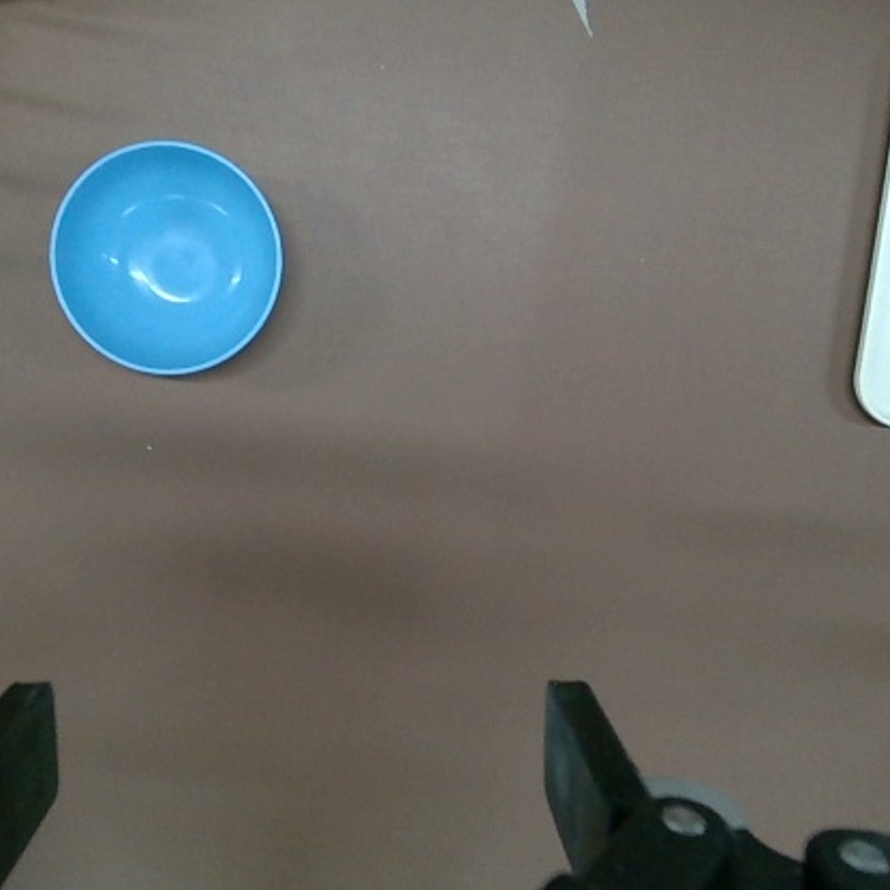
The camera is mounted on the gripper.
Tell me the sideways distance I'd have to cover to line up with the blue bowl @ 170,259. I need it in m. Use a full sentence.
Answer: The lateral shift required before the jaws line up with the blue bowl @ 170,259 is 0.107m to the left.
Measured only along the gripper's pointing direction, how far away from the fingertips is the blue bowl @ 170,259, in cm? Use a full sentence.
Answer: To be level with the blue bowl @ 170,259, the gripper must still advance 36.6cm.
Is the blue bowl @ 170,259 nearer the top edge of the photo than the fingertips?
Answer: Yes.
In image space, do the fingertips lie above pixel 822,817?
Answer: Yes.
